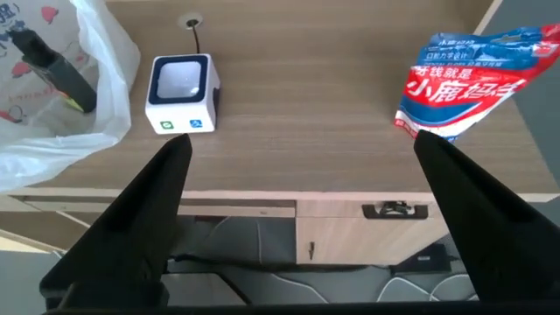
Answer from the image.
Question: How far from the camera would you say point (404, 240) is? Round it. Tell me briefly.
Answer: Approximately 65 centimetres.

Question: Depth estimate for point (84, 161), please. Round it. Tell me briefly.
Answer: Approximately 44 centimetres.

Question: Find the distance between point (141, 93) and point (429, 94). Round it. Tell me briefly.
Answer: Around 46 centimetres.

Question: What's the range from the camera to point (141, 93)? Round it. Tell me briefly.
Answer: I'd say 51 centimetres.

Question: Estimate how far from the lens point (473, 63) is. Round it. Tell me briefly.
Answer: 31 centimetres.

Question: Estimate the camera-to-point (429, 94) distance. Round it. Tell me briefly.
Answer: The depth is 36 centimetres.

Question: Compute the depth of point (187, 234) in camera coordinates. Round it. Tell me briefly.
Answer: That's 108 centimetres.

